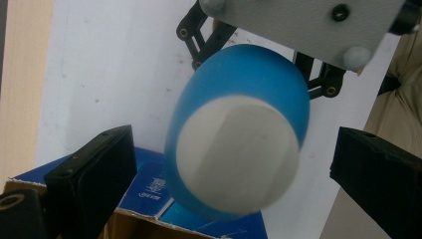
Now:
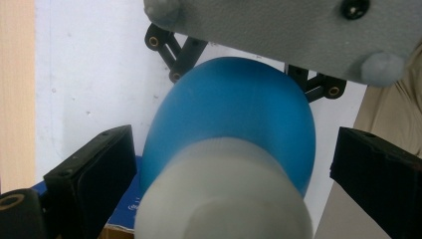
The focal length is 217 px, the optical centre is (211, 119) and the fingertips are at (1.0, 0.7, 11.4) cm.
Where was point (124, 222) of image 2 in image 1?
[135, 208]
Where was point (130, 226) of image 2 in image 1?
[141, 212]
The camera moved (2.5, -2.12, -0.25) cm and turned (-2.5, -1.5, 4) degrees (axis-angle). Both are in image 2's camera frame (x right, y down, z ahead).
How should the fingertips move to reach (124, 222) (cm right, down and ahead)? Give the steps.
Match in image 1: (135, 208)
Lens distortion: small
Corrected for the turn = (135, 208) rotated by (2.5, 1.5, -4) degrees = (148, 201)
Disparity in x = 148 - 124 = 24 px
Pixels from centre = 148 - 211 = -63 px
Depth = (focal length · move right - pixels from centre · move ahead) / disparity = (217 · 2.5 - (-63) · (-0.25)) / 24 = (542.5 - 15.75) / 24 = 526.75 / 24 = 21.9 cm
Right of the camera = (x - centre x) · depth / focal length = (124 - 211) · 21.9 / 217 = -8.8 cm
Down from the camera = (y - centre y) · depth / focal length = (222 - 119) · 21.9 / 217 = 10.4 cm
Offset = (right, down, depth) - fingertips = (-8.8, 10.4, 21.9) - (1.0, 0.7, 11.4) = (-9.8, 9.7, 10.5) cm
Between the fingers? no
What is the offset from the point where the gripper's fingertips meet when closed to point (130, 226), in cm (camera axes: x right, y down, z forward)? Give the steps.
Match in image 1: (141, 212)
Lens distortion: small
Corrected for the turn = (141, 212) rotated by (2.5, 1.5, -4) degrees = (155, 205)
Disparity in x = 155 - 130 = 25 px
Pixels from centre = 155 - 211 = -56 px
Depth = (focal length · move right - pixels from centre · move ahead) / disparity = (217 · 2.5 - (-56) · (-0.25)) / 25 = (542.5 - 14) / 25 = 528.5 / 25 = 21.1 cm
Right of the camera = (x - centre x) · depth / focal length = (130 - 211) · 21.1 / 217 = -7.9 cm
Down from the camera = (y - centre y) · depth / focal length = (226 - 119) · 21.1 / 217 = 10.4 cm
Offset = (right, down, depth) - fingertips = (-7.9, 10.4, 21.1) - (1.0, 0.7, 11.4) = (-8.9, 9.7, 9.7) cm
Between the fingers? no
